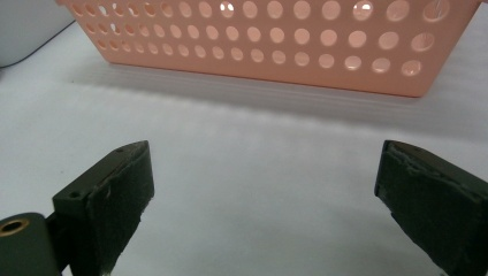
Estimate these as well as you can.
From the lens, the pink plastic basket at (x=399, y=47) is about 129 millimetres away.
